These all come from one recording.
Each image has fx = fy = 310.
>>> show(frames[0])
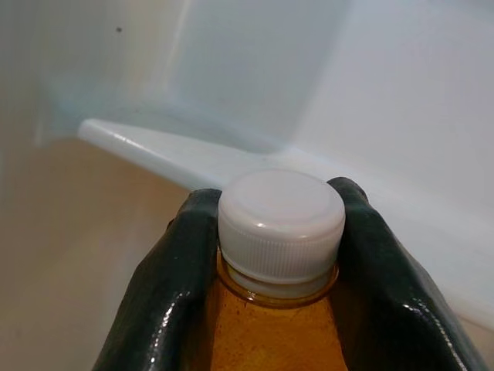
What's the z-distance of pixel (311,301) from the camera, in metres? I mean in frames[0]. 0.069 metres.
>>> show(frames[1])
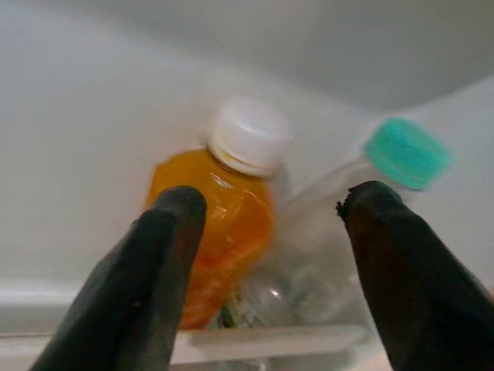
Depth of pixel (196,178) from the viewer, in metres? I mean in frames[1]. 0.120 metres.
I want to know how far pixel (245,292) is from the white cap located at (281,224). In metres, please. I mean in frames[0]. 0.018 metres.
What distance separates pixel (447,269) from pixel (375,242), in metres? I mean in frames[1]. 0.019 metres.
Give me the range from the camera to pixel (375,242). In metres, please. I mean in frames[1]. 0.079 metres.
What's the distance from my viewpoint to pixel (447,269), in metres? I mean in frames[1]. 0.062 metres.
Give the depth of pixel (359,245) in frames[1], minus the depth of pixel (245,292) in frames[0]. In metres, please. 0.020 metres.
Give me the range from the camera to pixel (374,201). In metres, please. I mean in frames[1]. 0.086 metres.
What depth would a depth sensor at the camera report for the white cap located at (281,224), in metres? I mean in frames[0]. 0.064 metres.
